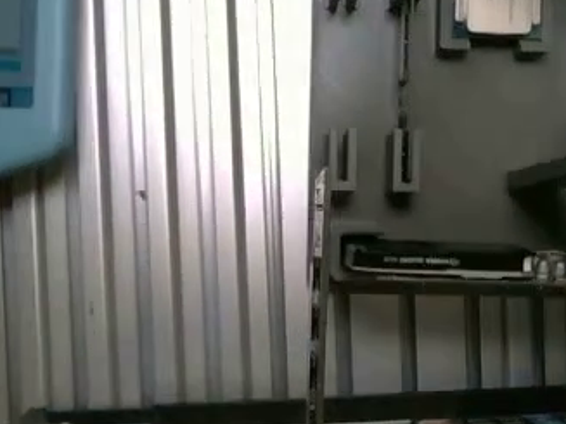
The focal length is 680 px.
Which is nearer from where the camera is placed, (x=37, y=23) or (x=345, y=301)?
(x=37, y=23)

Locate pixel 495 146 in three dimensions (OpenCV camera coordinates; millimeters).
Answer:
(126, -39, 413)

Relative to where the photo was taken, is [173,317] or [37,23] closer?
[37,23]

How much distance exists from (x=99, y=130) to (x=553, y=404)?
315mm

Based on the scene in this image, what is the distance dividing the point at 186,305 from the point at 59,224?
3.57 inches

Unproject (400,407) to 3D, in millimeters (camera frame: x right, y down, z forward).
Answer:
(69, 115, 395)

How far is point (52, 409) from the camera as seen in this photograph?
39.7cm

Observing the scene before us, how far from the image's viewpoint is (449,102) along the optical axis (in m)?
0.413

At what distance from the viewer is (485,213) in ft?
1.346

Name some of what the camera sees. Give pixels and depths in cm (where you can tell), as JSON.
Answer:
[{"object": "tray", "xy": [468, 115], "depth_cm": 41.3}, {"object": "ram", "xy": [317, 355]}]

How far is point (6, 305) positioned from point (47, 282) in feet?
0.094

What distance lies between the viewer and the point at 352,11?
414 mm

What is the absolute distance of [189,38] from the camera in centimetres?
41.7

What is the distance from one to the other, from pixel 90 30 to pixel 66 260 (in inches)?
5.51

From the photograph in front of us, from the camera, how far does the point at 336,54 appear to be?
1.352 feet

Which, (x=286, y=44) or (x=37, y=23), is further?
(x=286, y=44)

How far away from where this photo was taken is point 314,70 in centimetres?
41.1

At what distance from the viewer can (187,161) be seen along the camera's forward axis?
0.413 meters
